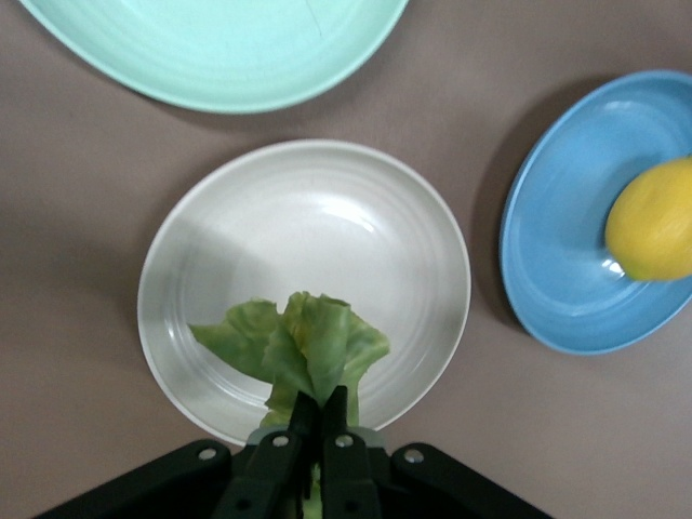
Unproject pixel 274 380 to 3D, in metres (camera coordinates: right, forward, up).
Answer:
(-0.027, 0.148, -0.041)

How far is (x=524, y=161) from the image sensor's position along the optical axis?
25.2 centimetres

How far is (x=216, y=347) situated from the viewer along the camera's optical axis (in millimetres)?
153

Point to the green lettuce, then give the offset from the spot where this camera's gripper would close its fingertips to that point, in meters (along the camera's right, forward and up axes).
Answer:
(305, 348), offset (-0.005, -0.017, 0.033)

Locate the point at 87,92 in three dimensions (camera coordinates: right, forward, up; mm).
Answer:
(-129, 205, 85)

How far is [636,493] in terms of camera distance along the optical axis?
42.4cm

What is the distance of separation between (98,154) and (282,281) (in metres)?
0.118

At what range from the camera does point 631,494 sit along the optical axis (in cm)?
42.3

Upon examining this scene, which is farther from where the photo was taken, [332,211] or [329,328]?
[332,211]

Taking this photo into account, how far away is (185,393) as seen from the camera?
0.246 metres

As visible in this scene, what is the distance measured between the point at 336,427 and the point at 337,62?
0.554ft

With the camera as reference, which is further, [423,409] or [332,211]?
[423,409]

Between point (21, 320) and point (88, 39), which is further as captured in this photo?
point (21, 320)

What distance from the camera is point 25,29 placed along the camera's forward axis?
0.630ft

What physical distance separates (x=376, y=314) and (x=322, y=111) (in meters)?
0.131

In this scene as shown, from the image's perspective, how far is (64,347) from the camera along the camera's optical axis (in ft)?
0.786

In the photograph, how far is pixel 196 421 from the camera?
246 millimetres

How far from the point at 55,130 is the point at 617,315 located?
393 mm
